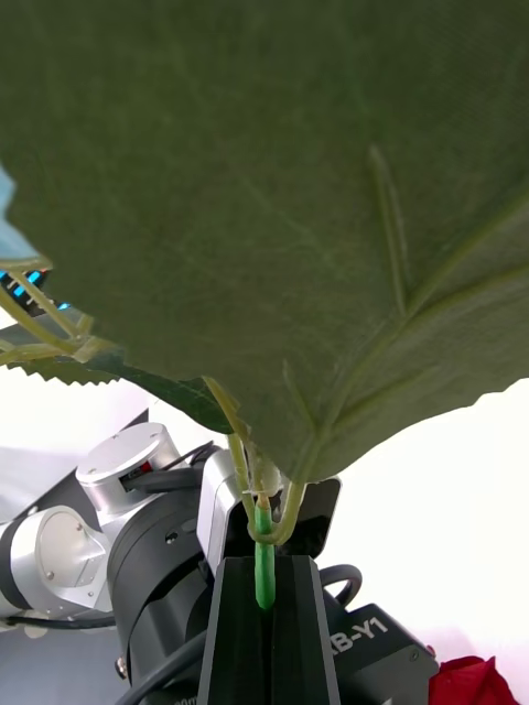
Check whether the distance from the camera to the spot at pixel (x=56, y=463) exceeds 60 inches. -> Yes.
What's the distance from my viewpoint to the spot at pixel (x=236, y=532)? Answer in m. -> About 0.139 metres.
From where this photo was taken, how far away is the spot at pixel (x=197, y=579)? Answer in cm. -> About 17.5 centimetres.
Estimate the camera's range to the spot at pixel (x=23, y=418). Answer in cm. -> About 249.7 centimetres.
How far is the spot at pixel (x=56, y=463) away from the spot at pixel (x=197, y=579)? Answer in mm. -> About 2885 millimetres.
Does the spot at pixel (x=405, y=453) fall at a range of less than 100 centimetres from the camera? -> Yes.
